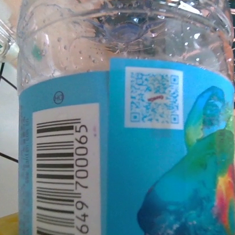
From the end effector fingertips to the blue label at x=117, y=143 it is 53 millimetres.
